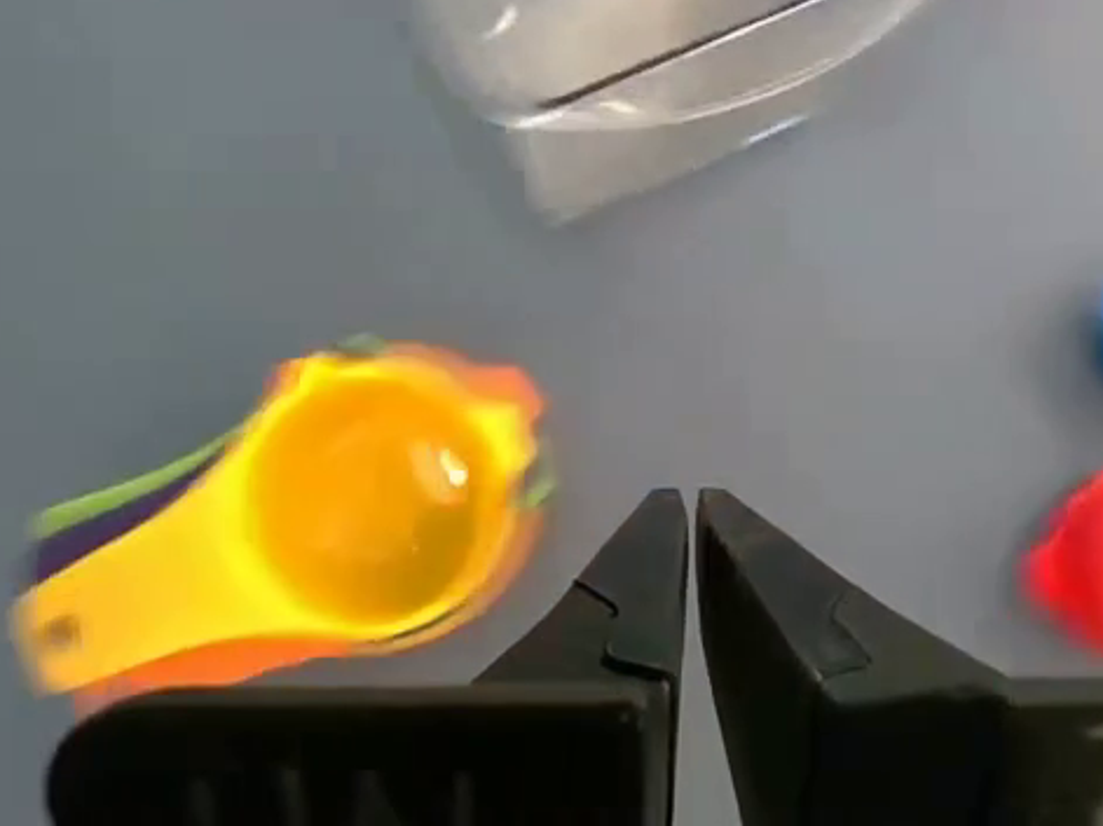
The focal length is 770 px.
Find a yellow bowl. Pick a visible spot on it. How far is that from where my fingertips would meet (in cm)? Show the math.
Where the fingertips would meet: pixel (710, 536), depth ≈ 10.9 cm
Yellow bowl: pixel (343, 541), depth ≈ 21.3 cm
Ahead = object depth − fingertip depth = 21.3 − 10.9 = 10.4 cm
Right of the fingertips ≈ -9.3 cm
Down from the fingertips ≈ 1.9 cm
Distance = √(ahead² + right² + down²) = √(10.4² + (-9.3)² + 1.9²) = 14.1 cm
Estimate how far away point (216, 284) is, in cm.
28.1
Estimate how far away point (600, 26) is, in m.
0.30
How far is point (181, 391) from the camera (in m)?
0.27
